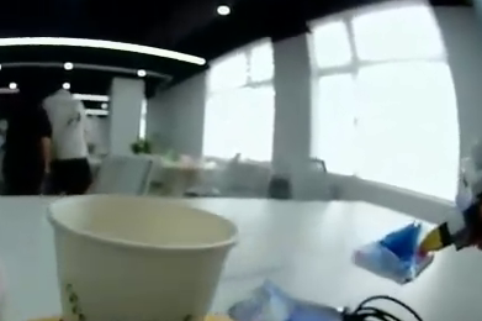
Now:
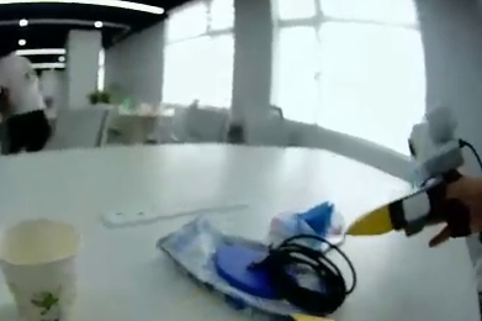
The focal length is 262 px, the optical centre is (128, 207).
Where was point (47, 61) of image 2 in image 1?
[90, 107]
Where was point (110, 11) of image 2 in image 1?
[152, 60]
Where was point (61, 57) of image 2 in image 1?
[103, 104]
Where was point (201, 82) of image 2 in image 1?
[242, 134]
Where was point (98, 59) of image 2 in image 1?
[140, 109]
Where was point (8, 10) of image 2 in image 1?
[53, 51]
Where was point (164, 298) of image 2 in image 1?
out of view
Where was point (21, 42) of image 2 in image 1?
[65, 86]
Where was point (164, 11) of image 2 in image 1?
[205, 62]
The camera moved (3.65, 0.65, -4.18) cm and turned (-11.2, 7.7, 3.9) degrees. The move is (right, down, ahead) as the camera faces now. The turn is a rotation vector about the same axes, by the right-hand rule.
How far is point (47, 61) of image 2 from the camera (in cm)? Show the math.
Match in image 1: (90, 107)
Lens distortion: too large to triangulate
Estimated depth ≈ 509.9 cm
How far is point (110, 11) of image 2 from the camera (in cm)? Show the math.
Match in image 1: (152, 60)
Lens distortion: too large to triangulate
Estimated depth ≈ 412.5 cm
